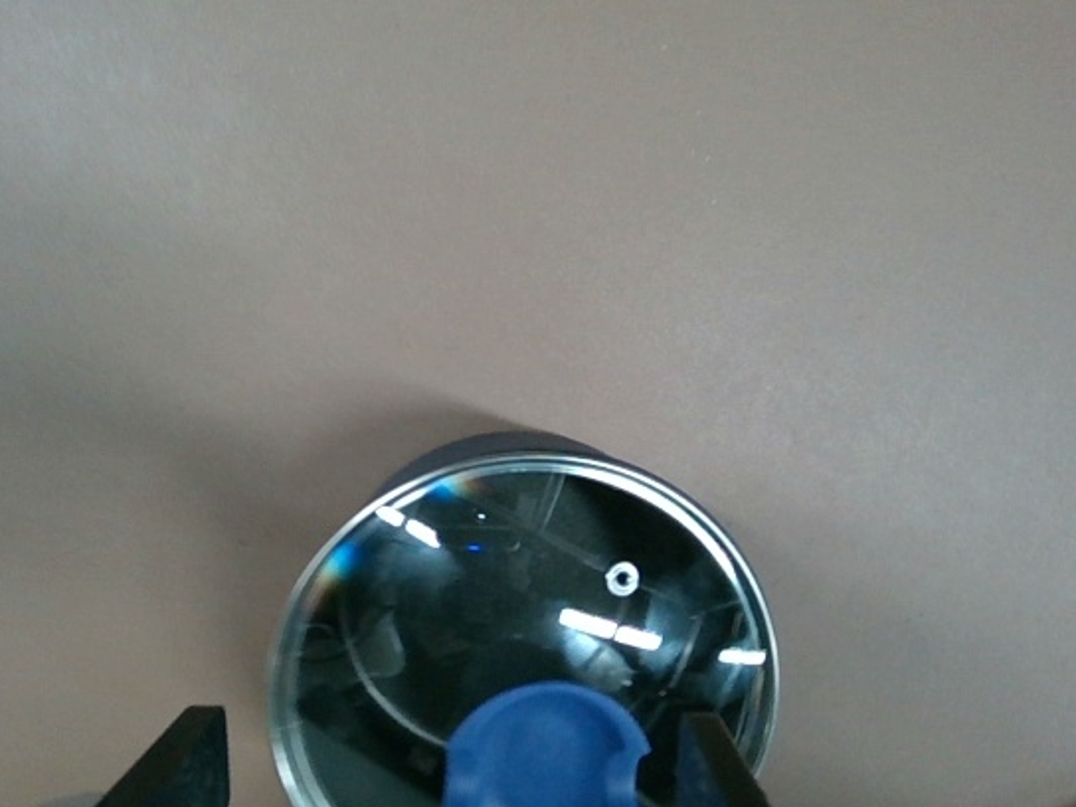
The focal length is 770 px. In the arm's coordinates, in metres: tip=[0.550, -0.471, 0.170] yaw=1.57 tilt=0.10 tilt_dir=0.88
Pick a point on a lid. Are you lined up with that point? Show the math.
Lid: at (507, 568)
Spot straight below the gripper: (448, 584)
Gap right in the picture ≈ 0.023 m
Gap up in the picture ≈ 0.004 m
Picture right, in the arm's axes = (cos(yaw), sin(yaw)) = (cos(1.57), sin(1.57)) = (0.001, 1.000)
Picture up, in the arm's axes = (-sin(yaw), cos(yaw)) = (-1.000, 0.001)
Move = gap right × picture right + gap up × picture up = 0.023 × (0.001, 1.000) + 0.004 × (-1.000, 0.001) = (-0.004, 0.023) m
New position = tip + move = (0.550, -0.471) + (-0.004, 0.023) = (0.546, -0.448) m
Length of the move = √((-0.004)² + 0.023²) = 0.023 m
Lined up (within 0.02 m)? 0.023 ≥ 0.02, so no
